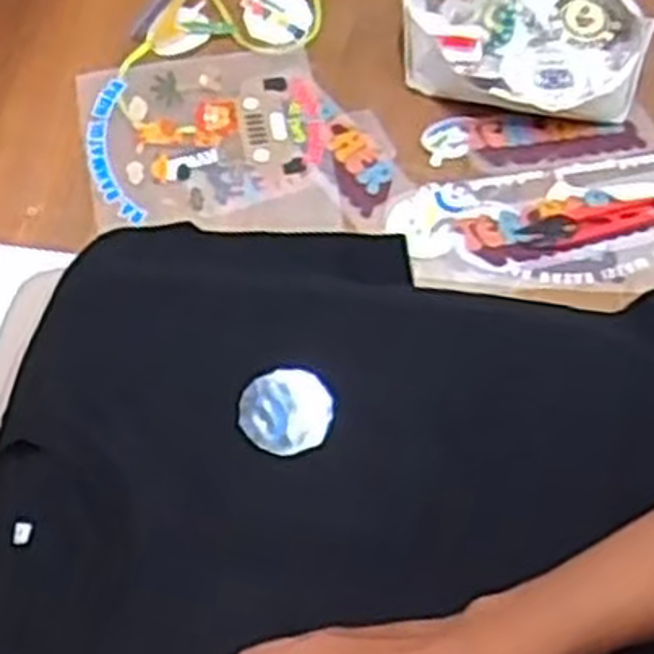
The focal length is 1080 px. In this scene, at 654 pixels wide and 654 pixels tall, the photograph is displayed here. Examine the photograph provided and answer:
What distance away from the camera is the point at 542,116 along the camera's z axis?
90.1 cm

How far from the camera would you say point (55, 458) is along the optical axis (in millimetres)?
631

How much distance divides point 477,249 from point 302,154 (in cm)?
15.9

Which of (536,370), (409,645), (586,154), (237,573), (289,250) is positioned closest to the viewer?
(409,645)

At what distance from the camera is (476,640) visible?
21.33 inches

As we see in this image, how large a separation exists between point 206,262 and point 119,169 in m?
0.17

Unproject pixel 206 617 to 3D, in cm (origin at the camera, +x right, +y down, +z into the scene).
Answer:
(-6.7, 16.2, 59.9)

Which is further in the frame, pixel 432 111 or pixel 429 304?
pixel 432 111

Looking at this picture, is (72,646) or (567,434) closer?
(72,646)

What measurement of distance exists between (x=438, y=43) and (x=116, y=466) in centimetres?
46.8

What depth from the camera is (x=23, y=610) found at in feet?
1.93

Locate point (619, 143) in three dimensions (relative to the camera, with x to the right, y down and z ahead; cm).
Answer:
(23.6, -14.9, 90.0)

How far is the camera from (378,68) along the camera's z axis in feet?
3.01

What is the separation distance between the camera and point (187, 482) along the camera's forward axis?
2.089 ft

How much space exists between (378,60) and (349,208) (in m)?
0.15

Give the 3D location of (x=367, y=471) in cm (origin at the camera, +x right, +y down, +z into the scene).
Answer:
(2.4, 8.7, 65.2)

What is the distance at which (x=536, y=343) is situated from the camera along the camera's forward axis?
0.70 metres

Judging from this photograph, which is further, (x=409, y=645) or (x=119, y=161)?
(x=119, y=161)

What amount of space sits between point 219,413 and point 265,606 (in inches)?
4.77

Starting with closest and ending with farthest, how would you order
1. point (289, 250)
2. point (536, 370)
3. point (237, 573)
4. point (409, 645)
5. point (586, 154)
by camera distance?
point (409, 645), point (237, 573), point (536, 370), point (289, 250), point (586, 154)

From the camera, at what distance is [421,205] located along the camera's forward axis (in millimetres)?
860

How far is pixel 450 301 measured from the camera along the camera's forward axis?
2.405 ft

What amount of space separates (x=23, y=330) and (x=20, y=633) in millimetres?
203
